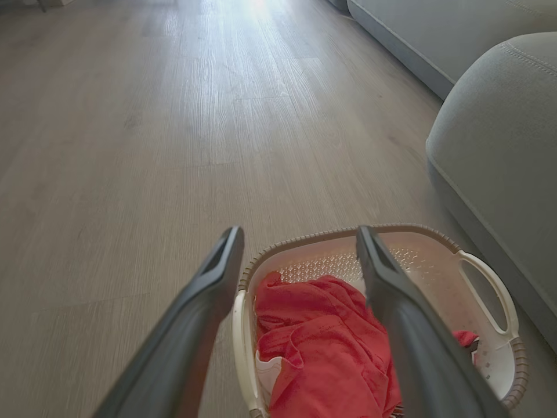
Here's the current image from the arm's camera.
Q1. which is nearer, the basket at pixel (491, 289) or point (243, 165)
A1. Going with the basket at pixel (491, 289).

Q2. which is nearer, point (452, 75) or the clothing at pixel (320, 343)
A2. Going with the clothing at pixel (320, 343).

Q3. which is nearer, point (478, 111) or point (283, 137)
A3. Going with point (478, 111).

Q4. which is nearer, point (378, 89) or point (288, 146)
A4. Going with point (288, 146).

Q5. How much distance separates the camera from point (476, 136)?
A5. That's 431 mm.

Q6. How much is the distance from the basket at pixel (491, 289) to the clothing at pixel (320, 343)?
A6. That's roughly 223 mm.

